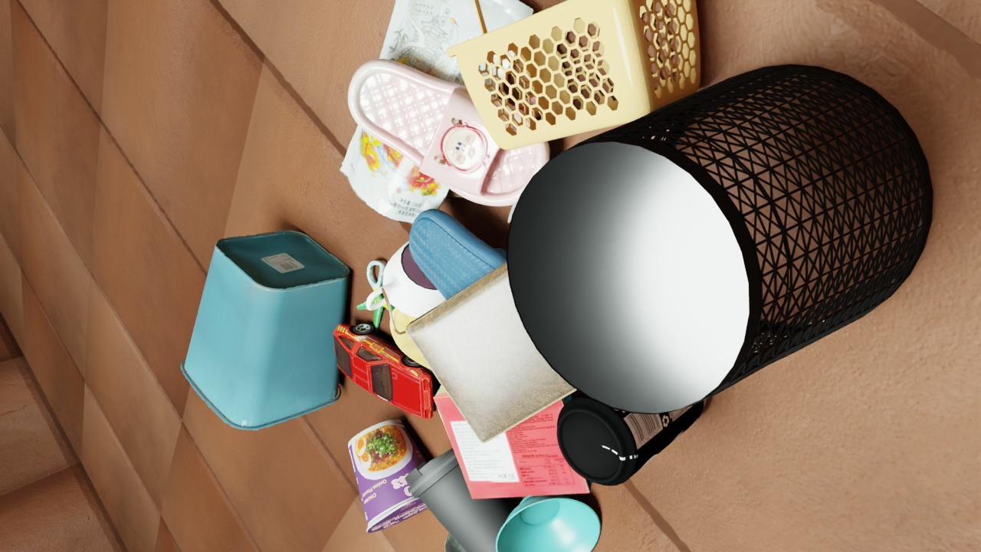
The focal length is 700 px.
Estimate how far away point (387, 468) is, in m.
0.92
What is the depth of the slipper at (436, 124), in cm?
70.3
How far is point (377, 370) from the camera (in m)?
0.94
